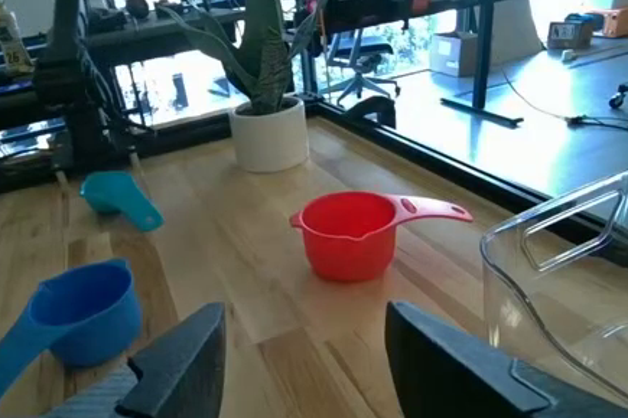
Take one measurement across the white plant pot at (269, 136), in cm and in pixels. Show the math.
Physical span ≈ 9.5 cm
Edges: (234, 141), (307, 130)
Span in the image = √((307 - 234)² + (141 - 130)²) = 74 px
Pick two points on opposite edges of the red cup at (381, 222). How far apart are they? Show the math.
Physical span ≈ 6.9 cm
Edges: (381, 193), (381, 274)
Span in the image = 274 - 193 = 81 px
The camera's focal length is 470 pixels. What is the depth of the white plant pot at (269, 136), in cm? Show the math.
Distance from the camera = focal length · physical span / span in the image = 470 · 9.5 / 74 = 60.3 cm
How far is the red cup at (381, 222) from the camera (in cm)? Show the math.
Distance from the camera = focal length · physical span / span in the image = 470 · 6.9 / 81 = 40.0 cm
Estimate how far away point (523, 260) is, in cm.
24.2
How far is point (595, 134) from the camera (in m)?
2.770
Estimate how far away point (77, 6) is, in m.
0.668
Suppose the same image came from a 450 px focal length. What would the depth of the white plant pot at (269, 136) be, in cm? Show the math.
Distance from the camera = focal length · physical span / span in the image = 450 · 9.5 / 74 = 57.8 cm
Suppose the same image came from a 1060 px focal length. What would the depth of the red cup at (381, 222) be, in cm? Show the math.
Distance from the camera = focal length · physical span / span in the image = 1060 · 6.9 / 81 = 90.3 cm
